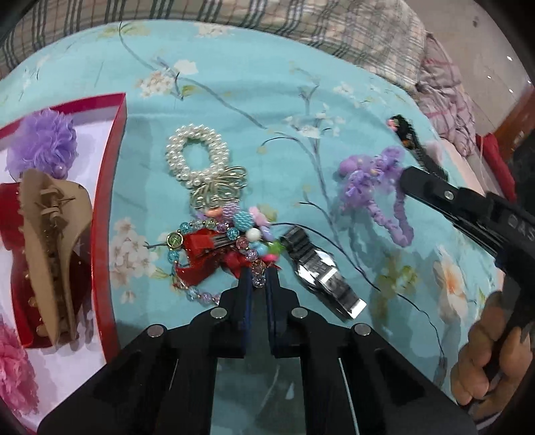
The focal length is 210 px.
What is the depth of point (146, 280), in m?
0.11
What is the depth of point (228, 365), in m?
0.10
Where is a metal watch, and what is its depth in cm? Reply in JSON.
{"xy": [321, 274], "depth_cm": 13.5}
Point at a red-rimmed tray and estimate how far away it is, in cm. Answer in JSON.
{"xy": [102, 195], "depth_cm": 9.9}
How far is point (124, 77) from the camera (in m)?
0.15
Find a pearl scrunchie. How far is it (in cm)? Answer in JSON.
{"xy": [196, 157], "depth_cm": 16.4}
